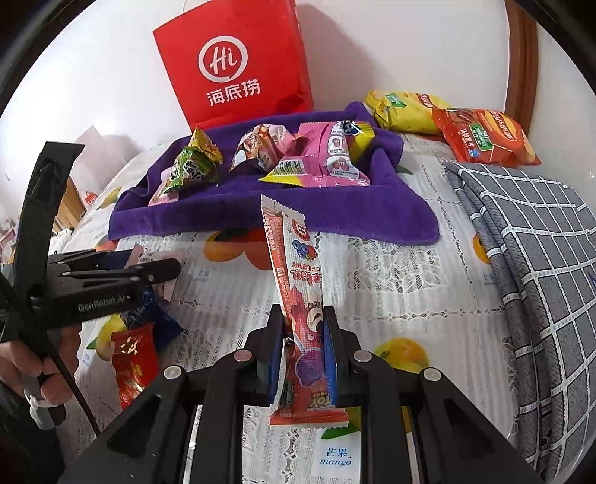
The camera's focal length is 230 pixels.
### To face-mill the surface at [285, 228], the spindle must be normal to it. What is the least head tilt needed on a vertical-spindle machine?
About 46 deg.

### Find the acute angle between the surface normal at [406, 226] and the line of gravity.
About 52 deg.

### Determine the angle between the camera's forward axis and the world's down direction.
About 42 deg.

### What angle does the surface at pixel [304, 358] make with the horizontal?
About 29 deg.

